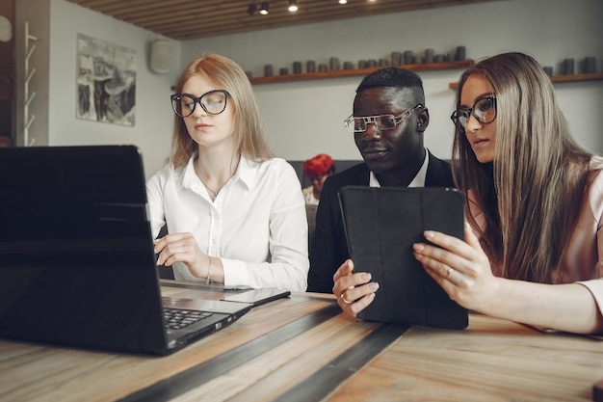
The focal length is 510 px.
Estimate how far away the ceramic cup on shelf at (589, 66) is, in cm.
483.6
